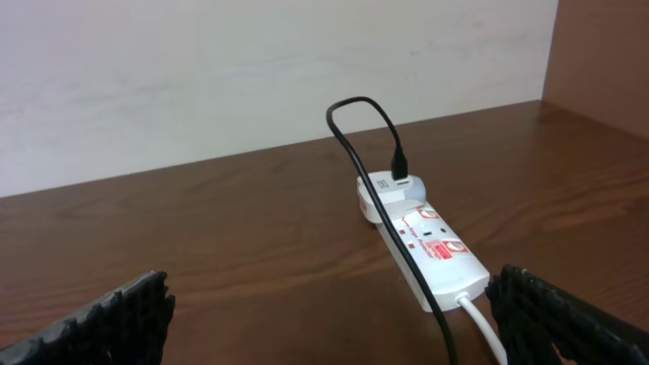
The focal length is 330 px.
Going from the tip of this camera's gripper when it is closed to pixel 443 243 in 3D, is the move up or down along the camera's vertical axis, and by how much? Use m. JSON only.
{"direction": "down", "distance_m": 0.025}

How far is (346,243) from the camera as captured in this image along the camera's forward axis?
36.5 centimetres

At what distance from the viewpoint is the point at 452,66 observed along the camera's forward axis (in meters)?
0.611

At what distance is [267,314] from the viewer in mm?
295

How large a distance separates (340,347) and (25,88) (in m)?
0.597

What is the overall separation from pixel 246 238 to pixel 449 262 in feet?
0.744

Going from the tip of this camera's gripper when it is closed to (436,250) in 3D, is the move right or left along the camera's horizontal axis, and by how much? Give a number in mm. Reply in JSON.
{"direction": "right", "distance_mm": 107}

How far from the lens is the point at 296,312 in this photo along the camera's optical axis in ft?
0.963

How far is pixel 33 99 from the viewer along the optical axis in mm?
512

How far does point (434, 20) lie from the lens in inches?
22.29

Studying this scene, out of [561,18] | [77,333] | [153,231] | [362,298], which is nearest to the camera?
[77,333]

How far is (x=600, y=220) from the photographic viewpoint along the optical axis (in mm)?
353

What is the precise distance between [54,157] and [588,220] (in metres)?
0.780

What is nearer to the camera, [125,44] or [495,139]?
[125,44]

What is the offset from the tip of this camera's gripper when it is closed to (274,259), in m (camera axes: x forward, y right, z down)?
(0.262, -0.051, 0.050)

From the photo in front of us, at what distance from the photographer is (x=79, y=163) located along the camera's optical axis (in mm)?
570

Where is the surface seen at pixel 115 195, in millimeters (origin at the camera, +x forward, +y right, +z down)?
(530, -335, 23)

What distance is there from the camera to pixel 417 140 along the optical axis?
57.8cm

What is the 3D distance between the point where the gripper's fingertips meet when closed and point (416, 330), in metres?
0.206

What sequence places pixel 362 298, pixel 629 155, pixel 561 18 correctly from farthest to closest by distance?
pixel 561 18 → pixel 629 155 → pixel 362 298

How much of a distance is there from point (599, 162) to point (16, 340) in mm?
706

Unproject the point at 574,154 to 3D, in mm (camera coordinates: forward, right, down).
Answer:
(477, 370, -39)

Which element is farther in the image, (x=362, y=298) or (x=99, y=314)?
(x=362, y=298)

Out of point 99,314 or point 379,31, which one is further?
point 379,31

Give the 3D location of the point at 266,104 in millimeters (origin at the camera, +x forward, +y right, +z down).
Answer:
(583, -98, -135)

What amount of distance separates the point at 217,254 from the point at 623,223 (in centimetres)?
44.0

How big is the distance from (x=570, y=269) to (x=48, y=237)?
62.3 cm
